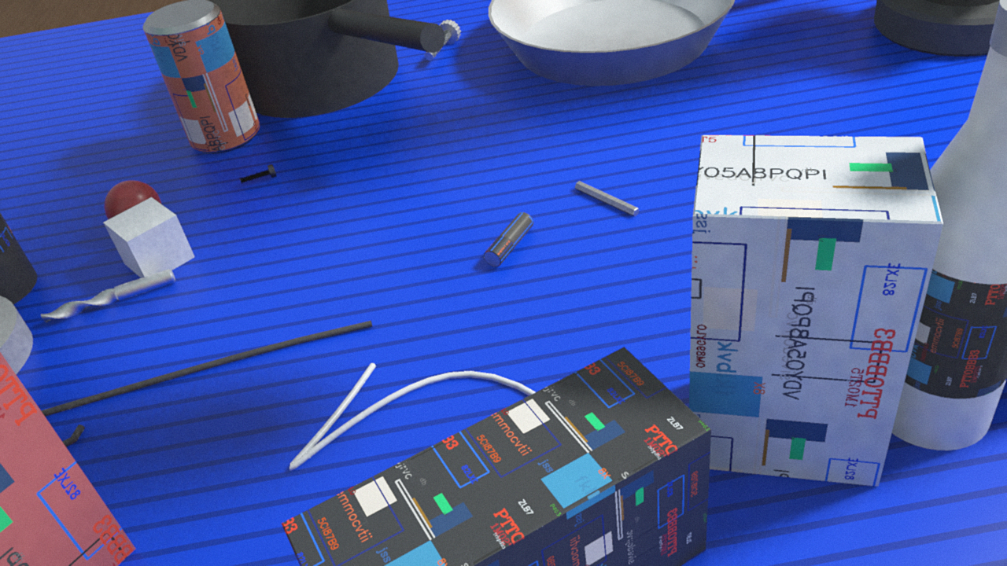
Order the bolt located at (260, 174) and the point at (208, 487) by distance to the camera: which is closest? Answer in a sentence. The point at (208, 487) is nearer.
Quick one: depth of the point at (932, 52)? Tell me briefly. 30.5 inches from the camera.
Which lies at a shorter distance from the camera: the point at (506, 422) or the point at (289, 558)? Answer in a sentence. The point at (506, 422) is closer to the camera.
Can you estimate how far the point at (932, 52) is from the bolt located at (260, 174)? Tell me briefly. Just about 23.7 inches.
